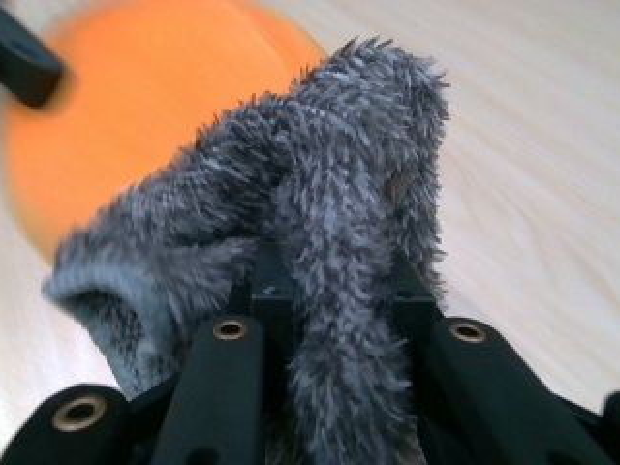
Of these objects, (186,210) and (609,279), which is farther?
(609,279)

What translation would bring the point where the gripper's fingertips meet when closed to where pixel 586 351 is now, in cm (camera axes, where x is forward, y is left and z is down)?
(5.1, -10.2, 3.8)

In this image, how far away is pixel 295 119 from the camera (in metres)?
0.087

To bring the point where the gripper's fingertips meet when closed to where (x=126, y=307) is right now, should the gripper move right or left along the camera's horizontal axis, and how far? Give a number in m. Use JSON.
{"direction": "left", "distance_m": 0.042}

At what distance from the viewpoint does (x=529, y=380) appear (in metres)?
0.060

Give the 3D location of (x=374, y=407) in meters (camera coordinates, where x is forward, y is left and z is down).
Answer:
(0.068, -0.010, 0.028)

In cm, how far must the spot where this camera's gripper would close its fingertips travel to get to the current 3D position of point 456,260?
9.6

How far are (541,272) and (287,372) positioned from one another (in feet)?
0.494

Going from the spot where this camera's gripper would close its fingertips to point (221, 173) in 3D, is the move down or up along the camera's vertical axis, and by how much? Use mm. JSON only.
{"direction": "up", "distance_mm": 20}

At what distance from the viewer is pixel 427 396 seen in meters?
0.070

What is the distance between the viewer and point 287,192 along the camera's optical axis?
87 mm

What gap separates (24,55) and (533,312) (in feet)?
0.646

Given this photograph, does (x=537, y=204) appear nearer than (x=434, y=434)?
No

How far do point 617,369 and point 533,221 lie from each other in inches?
2.74

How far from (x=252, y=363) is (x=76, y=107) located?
130mm

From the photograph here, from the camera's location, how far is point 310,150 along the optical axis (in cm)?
8.6

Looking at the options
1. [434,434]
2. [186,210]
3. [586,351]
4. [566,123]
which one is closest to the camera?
[434,434]

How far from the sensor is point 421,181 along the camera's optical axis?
96 mm

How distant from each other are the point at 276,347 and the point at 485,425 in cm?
3.6

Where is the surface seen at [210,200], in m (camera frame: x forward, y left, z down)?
(0.093, 0.022, -0.007)

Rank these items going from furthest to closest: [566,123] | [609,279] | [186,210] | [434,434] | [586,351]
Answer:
[566,123] > [609,279] > [586,351] > [186,210] > [434,434]

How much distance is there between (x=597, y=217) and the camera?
205mm

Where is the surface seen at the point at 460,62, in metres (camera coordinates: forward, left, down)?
(0.285, -0.099, -0.113)

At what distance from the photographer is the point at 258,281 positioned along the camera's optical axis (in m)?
0.078

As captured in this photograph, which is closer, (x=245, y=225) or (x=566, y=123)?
(x=245, y=225)

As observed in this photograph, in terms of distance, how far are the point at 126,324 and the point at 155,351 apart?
0.034ft

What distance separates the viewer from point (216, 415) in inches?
2.03
